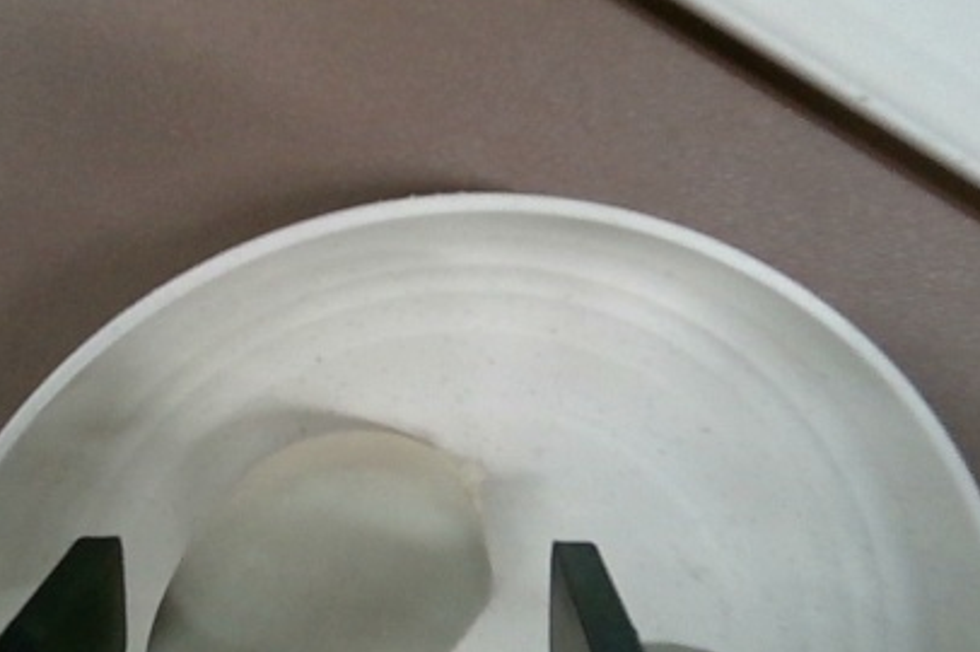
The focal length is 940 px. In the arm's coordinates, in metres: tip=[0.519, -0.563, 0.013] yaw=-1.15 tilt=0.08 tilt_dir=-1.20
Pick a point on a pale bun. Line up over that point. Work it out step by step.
Pale bun: pixel (315, 588)
Where the gripper would land: (335, 613)
Error right in the image ≈ -0.004 m
Error up in the image ≈ 0.009 m
Image right, in the arm's axes = (cos(yaw), sin(yaw)) = (cos(-1.15), sin(-1.15)) = (0.408, -0.913)
Image up, in the arm's axes = (-sin(yaw), cos(yaw)) = (0.913, 0.408)
Move = error right · image right + error up · image up = -0.004 · (0.408, -0.913) + 0.009 · (0.913, 0.408) = (0.007, 0.007) m
Goal = tip + move = (0.519, -0.563) + (0.007, 0.007) = (0.526, -0.556) m
Length of the move = √(0.007² + 0.007²) = 0.010 m
Lined up before the move (within 0.02 m)? 0.010 < 0.02, so yes
